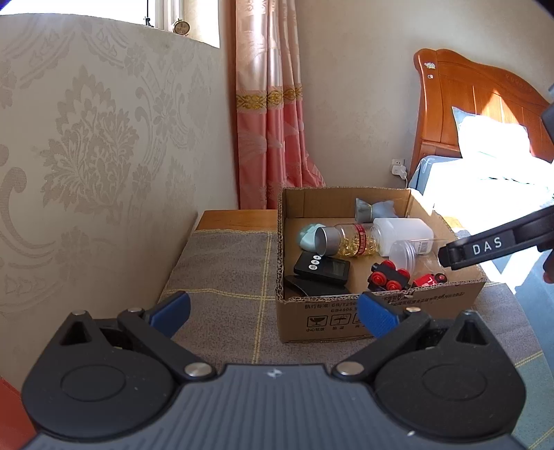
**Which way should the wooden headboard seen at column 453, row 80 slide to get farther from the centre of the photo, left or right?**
Right.

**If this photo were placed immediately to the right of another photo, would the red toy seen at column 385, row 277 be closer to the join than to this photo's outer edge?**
No.

